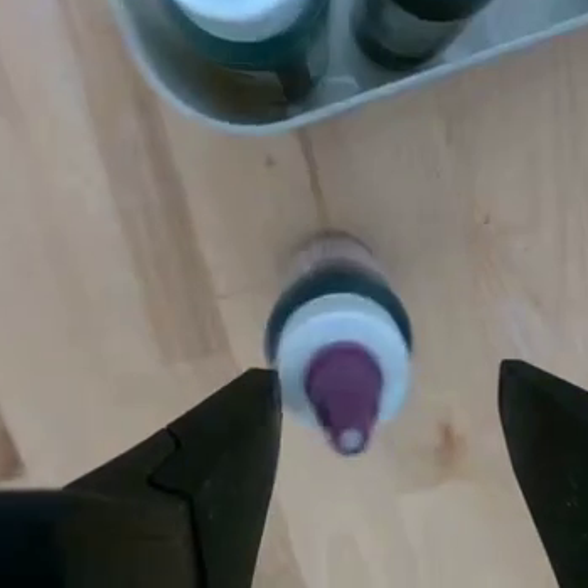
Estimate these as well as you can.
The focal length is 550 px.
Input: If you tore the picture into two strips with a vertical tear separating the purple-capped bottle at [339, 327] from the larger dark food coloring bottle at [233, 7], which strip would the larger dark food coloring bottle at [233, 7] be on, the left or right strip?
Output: left
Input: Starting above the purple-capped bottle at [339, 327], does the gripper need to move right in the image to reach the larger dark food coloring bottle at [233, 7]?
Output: no
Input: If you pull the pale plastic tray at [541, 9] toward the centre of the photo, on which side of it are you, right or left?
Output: left
